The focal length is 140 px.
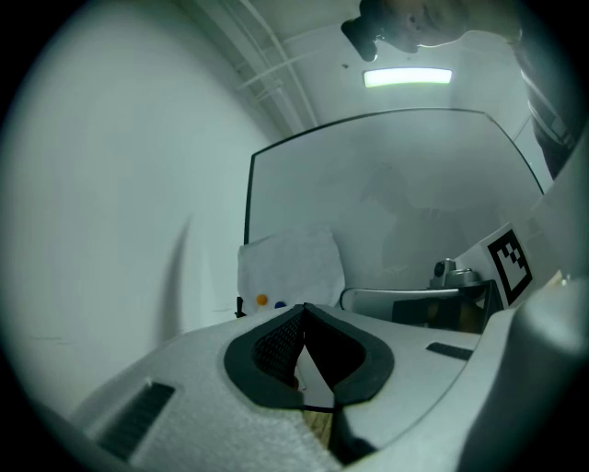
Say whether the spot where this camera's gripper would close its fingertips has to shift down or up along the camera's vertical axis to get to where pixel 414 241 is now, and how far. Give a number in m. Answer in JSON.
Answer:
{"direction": "up", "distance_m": 0.040}

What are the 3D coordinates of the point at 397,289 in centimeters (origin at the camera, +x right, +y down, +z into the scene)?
(19.8, 10.6, 23.2)

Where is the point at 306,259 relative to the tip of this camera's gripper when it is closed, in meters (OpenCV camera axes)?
(0.011, 0.001, 0.200)

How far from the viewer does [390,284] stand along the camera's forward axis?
0.240 m

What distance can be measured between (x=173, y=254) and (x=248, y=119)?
1580 millimetres

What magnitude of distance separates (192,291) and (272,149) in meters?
0.683

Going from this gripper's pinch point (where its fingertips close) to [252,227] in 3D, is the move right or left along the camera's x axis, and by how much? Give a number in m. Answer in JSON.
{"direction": "left", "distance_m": 0.147}

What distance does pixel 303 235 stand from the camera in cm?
32.3

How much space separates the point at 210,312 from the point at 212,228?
414 millimetres

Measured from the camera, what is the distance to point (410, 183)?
0.924ft

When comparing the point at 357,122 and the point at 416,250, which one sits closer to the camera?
the point at 416,250

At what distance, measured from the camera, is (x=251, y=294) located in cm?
34.9

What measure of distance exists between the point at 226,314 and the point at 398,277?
28.83 inches

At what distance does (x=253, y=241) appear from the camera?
37.9 cm

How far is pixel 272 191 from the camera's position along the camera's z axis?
0.432 m

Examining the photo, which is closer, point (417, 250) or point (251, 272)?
point (417, 250)

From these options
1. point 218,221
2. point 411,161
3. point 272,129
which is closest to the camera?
point 411,161

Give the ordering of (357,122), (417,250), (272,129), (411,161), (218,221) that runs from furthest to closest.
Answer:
(272,129) > (218,221) > (357,122) > (411,161) > (417,250)

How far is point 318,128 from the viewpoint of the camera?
45.8cm

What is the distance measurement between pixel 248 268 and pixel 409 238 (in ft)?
1.344

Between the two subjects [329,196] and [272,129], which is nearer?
[329,196]

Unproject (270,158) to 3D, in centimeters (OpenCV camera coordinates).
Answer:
(-10.7, -30.4, 49.9)

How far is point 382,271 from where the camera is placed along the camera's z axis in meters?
0.254

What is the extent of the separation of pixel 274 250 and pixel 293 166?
0.935 ft

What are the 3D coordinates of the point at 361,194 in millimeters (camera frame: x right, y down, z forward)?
(159, -104, 322)

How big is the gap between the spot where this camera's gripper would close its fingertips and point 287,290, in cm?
22.3

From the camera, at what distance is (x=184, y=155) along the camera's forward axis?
0.548 meters
